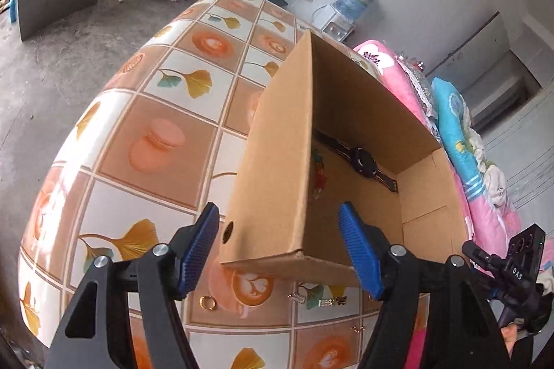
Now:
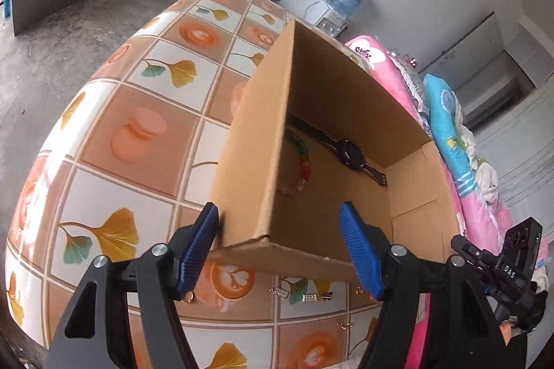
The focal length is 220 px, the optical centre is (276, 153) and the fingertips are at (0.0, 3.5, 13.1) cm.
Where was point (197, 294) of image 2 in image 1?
[218, 302]
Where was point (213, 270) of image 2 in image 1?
[234, 278]
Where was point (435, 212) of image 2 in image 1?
[444, 218]
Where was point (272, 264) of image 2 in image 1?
[289, 271]
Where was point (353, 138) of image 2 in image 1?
[364, 144]
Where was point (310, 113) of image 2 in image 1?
[321, 120]
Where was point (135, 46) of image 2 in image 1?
[149, 55]
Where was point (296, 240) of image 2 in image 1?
[313, 248]
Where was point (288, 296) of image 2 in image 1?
[305, 301]
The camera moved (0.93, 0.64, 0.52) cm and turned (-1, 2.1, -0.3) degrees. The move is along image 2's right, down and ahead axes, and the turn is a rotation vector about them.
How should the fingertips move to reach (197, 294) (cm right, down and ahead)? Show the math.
Match in image 1: (218, 302)
Lens distortion: too large to triangulate
Depth ≈ 13.7 cm
Right of the camera ≈ -6.1 cm
Down from the camera ≈ 11.0 cm
Offset = (right, down, depth) − fingertips = (-6.1, 11.0, 13.7) − (0.0, 3.5, 13.1) = (-6.1, 7.5, 0.6) cm
Is that point where the fingertips would close? no
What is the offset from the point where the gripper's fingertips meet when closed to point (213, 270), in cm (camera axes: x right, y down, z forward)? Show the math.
Match in image 1: (234, 278)
Lens distortion: too large to triangulate
Depth ≈ 15.5 cm
Right of the camera ≈ -5.1 cm
Down from the camera ≈ 9.5 cm
Offset = (right, down, depth) − fingertips = (-5.1, 9.5, 15.5) − (0.0, 3.5, 13.1) = (-5.1, 6.0, 2.4) cm
Is that point where the fingertips would close? no
